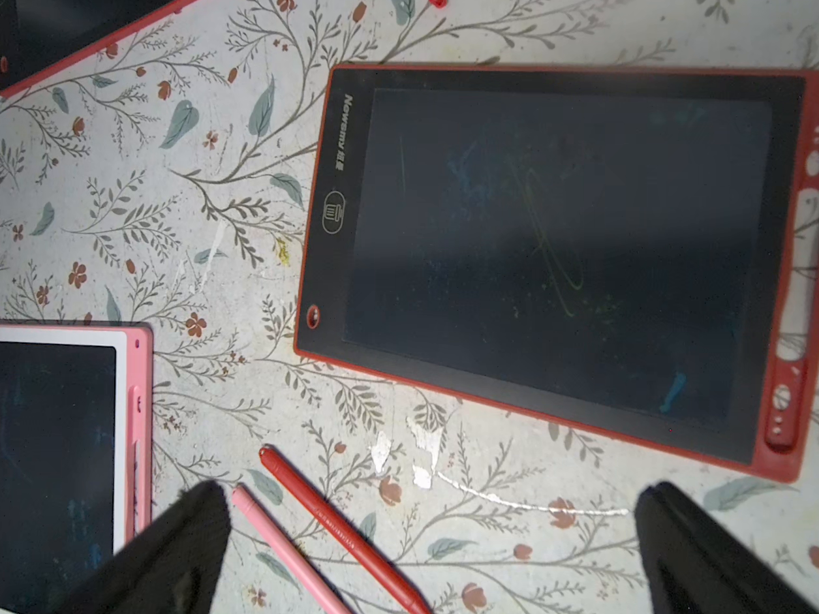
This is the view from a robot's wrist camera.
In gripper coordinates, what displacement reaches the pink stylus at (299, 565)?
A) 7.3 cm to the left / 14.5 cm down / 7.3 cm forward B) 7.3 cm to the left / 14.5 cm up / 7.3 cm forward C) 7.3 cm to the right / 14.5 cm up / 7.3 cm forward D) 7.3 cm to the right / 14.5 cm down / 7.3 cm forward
A
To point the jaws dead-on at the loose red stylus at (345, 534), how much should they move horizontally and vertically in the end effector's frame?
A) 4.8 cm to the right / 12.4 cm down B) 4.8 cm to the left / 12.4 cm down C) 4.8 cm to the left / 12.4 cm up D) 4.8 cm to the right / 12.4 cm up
B
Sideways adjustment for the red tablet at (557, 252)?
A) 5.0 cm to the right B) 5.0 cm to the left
A
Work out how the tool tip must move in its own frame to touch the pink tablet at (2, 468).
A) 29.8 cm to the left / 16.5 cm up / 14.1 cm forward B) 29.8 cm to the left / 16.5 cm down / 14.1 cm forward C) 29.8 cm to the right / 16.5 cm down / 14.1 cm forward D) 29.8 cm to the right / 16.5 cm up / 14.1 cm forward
B
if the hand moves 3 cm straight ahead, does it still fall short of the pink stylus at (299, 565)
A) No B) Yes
B
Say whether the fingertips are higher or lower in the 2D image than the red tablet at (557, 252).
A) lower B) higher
A
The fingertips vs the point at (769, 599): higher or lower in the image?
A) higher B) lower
A
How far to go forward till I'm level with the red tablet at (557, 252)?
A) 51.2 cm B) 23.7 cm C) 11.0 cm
C
